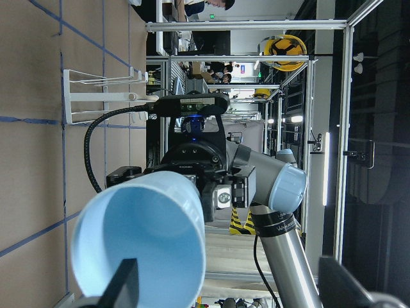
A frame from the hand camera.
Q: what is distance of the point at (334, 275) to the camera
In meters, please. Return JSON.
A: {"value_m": 0.124}
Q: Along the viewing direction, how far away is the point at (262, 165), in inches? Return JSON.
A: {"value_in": 17.1}
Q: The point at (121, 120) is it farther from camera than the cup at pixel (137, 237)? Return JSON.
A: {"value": true}
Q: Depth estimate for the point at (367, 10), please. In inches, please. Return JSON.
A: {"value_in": 44.6}
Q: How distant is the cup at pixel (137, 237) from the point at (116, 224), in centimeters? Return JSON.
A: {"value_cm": 2.0}
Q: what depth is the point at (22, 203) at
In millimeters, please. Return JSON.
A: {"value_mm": 581}
